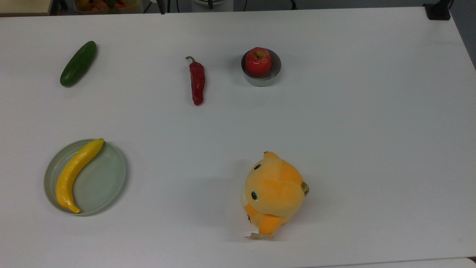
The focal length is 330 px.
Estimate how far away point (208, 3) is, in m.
0.616
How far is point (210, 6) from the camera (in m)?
0.622
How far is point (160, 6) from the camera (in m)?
0.619
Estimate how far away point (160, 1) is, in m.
0.613
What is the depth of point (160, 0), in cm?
61.4
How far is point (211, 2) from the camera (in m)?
0.618
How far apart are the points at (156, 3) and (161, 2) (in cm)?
1.2
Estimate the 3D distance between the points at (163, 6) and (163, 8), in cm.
0.8
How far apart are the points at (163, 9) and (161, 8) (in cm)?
0.5
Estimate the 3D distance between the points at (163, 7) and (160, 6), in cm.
1.9
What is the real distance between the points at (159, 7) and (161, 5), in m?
0.006
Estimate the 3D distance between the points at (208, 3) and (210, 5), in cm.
0.5
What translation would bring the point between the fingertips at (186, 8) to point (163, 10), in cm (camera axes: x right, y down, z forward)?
-4.4, 0.4, -0.1
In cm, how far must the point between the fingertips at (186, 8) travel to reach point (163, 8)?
4.4
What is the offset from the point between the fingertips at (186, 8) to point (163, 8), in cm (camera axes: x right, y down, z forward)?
-4.4, 0.2, -0.4
